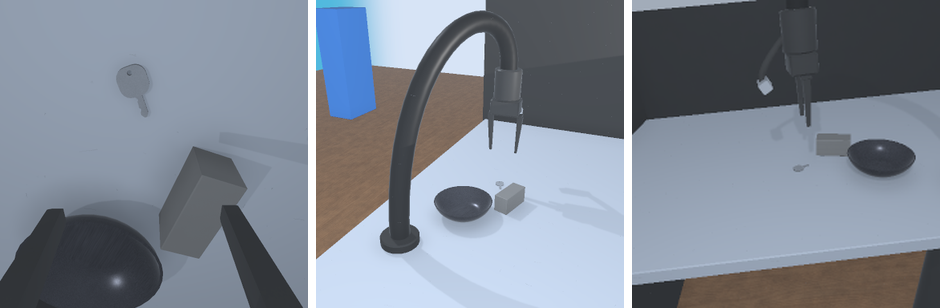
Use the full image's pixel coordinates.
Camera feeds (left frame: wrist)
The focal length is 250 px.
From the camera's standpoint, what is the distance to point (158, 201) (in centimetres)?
26.2

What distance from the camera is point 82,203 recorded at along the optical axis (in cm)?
26.2

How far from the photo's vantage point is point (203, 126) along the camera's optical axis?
0.220 meters

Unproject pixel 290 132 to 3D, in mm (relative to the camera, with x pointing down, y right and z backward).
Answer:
(-18, 120, -225)

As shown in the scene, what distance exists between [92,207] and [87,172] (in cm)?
4.4

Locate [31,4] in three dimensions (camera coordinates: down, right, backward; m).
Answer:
(-0.103, -0.084, -0.172)

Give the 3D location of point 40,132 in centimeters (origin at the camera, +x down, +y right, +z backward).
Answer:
(-1.9, -10.0, -22.1)

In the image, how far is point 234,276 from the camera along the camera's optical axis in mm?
327

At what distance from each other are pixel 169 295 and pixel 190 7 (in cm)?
34.1

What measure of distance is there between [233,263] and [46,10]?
1.059 feet

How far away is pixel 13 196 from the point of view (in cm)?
25.7

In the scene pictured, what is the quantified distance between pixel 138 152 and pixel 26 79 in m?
0.110

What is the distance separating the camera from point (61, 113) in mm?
212

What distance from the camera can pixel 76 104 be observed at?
8.20 inches

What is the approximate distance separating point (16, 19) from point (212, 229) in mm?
221

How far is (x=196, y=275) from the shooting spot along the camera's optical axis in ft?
1.063

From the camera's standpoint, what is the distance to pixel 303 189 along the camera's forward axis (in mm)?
256
